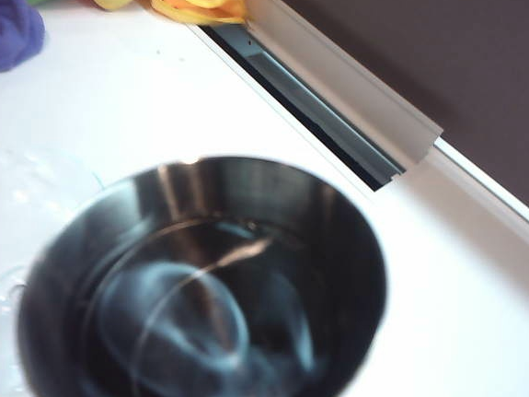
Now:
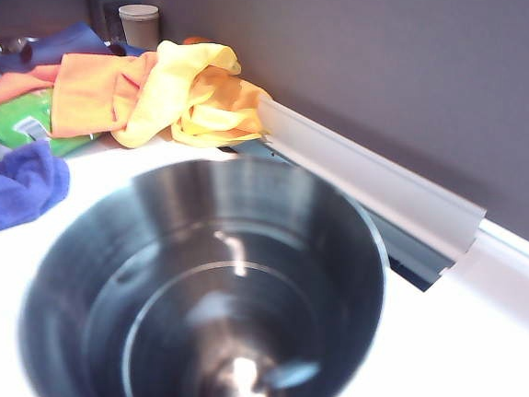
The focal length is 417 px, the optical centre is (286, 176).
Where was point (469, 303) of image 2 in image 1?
[410, 205]
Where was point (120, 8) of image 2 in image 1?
out of view
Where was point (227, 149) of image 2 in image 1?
[208, 29]
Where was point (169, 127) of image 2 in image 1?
out of view
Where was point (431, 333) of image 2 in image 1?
[373, 225]
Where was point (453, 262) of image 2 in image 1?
[403, 169]
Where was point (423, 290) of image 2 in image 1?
[374, 189]
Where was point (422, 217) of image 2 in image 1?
[386, 127]
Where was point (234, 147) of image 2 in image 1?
[214, 28]
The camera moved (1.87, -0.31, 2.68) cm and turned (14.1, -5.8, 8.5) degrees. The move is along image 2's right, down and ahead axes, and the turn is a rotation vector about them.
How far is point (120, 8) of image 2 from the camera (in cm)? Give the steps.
In image 1: out of view, so can't triangulate
Depth ≈ 83.2 cm
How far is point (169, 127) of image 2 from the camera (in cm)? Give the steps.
In image 1: out of view, so can't triangulate
Depth ≈ 63.5 cm
